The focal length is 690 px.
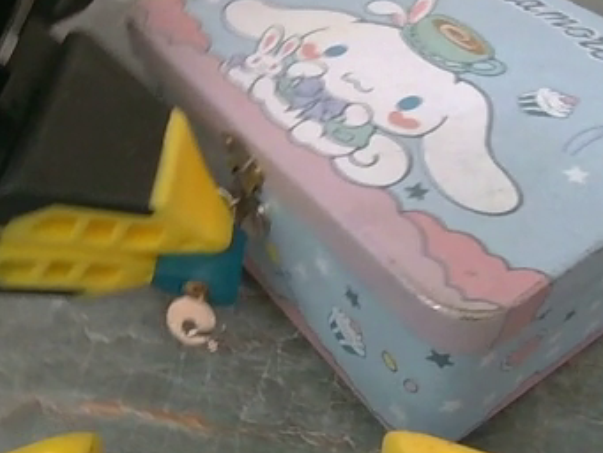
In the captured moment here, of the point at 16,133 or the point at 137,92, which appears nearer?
the point at 16,133

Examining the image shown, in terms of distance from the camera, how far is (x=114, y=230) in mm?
176

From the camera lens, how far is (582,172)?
0.188m

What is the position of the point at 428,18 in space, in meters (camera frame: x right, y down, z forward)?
(0.043, -0.071, 0.238)

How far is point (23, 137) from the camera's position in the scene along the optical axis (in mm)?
160

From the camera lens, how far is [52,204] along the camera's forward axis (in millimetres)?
156

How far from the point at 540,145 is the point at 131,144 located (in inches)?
4.36

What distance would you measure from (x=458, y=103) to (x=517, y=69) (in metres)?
0.025

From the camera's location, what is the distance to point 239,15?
241 millimetres

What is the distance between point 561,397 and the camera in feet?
0.784

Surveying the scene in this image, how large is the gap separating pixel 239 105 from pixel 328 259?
5.5 centimetres

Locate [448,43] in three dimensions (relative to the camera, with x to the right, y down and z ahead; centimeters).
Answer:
(4.7, -6.0, 22.7)

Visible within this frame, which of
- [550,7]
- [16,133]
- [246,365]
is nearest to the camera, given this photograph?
[16,133]

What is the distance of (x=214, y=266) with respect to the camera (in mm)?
195

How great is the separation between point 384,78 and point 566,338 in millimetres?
96

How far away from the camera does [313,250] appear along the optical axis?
20.2cm

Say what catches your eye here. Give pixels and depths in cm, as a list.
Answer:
- padlock (198, 275): 19.3 cm
- key (191, 314): 19.3 cm

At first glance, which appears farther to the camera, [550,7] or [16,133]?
[550,7]
